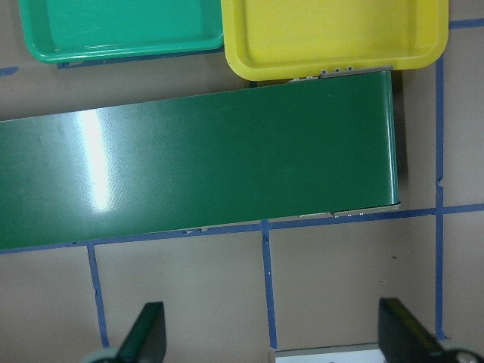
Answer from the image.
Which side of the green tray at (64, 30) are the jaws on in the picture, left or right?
right
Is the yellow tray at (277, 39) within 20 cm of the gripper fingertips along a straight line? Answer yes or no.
No
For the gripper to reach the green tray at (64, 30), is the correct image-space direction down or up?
up
